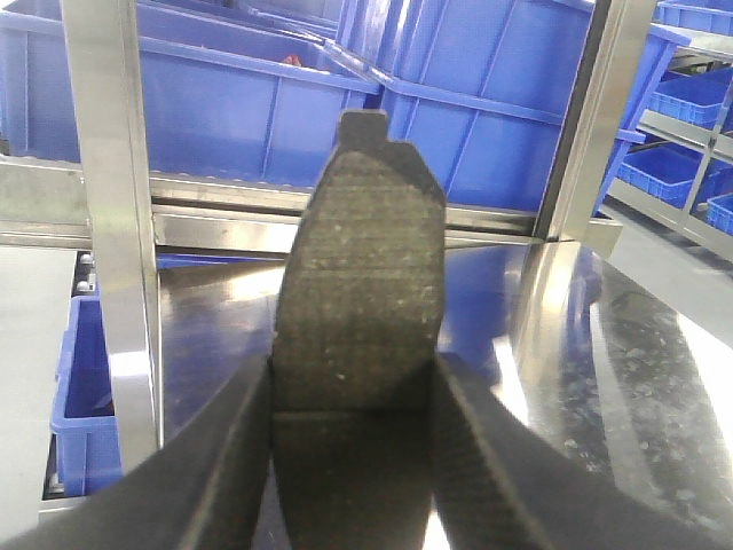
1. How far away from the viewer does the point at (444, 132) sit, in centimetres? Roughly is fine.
81 centimetres.
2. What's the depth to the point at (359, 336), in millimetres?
111 millimetres.
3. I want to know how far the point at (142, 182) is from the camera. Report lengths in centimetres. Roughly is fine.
61 centimetres.
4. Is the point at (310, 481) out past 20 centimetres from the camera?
No.
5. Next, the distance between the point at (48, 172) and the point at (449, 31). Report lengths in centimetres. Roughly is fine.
52 centimetres.
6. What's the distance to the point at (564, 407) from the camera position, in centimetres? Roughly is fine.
52 centimetres.
